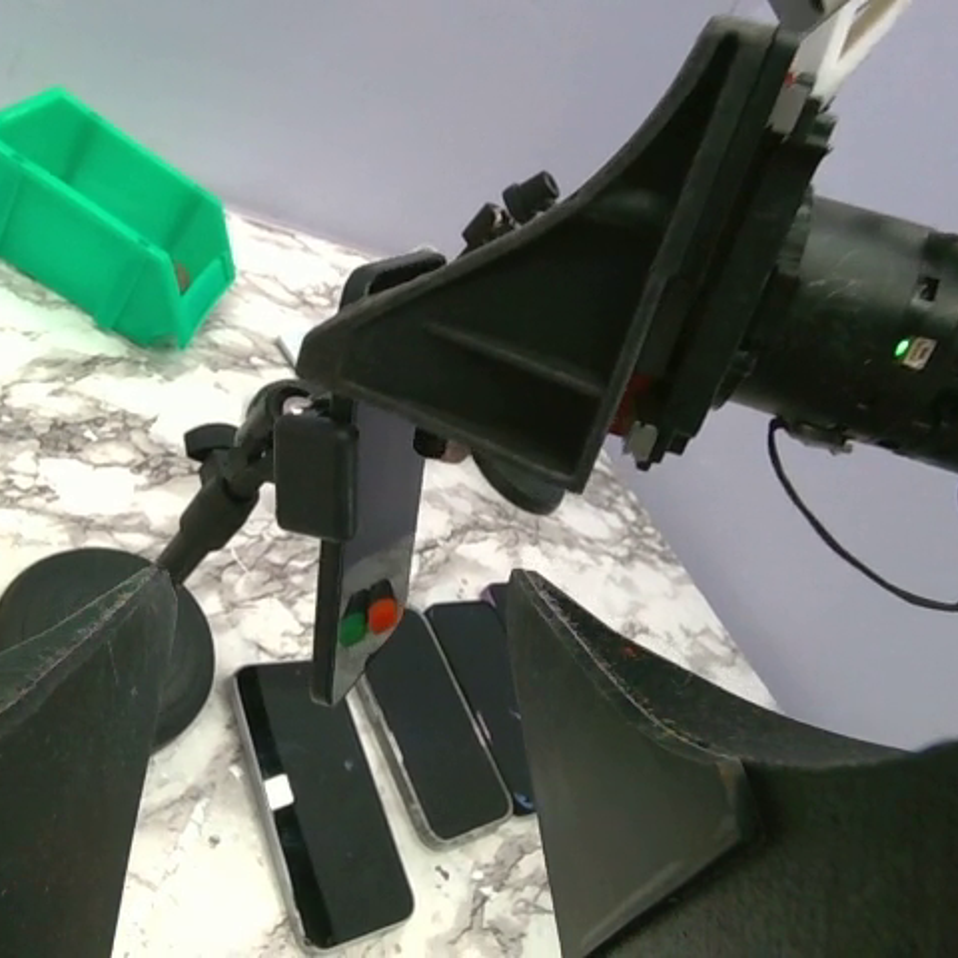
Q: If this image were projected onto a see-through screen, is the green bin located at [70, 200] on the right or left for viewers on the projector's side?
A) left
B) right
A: A
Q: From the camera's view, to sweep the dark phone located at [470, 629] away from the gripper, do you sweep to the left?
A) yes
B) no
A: B
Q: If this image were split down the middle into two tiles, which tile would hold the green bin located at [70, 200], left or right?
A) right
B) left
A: B
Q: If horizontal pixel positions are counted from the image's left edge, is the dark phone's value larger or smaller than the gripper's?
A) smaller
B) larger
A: B
